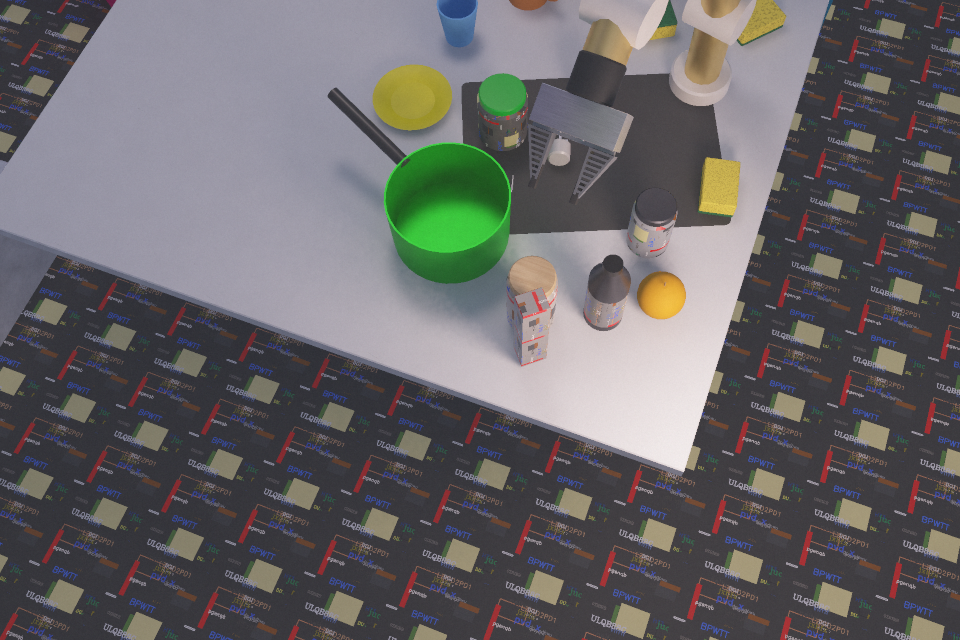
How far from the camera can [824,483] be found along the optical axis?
2.172 metres

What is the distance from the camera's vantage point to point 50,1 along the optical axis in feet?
9.155

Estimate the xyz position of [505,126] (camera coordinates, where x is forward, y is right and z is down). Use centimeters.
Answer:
(163.7, 4.2, -32.1)

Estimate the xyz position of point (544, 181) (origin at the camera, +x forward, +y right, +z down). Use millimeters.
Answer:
(1683, 110, -237)

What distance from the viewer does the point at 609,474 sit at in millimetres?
2194

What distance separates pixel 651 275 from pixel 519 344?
0.240 meters

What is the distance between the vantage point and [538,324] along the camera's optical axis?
141.5cm

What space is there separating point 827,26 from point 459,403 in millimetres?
1459

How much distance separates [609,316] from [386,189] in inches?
15.81

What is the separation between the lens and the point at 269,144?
173.0cm

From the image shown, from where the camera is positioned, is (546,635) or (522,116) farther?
(546,635)

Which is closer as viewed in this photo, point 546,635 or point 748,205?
point 748,205

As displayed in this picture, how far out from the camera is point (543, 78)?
1.771 meters

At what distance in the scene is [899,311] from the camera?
2333 mm

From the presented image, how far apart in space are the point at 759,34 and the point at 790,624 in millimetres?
1191

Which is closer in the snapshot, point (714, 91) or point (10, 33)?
point (714, 91)

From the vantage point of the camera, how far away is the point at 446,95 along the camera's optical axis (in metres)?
1.746

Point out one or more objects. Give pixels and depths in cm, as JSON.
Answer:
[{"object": "jar", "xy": [502, 112], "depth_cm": 160.7}, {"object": "pot", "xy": [442, 204], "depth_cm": 166.6}]
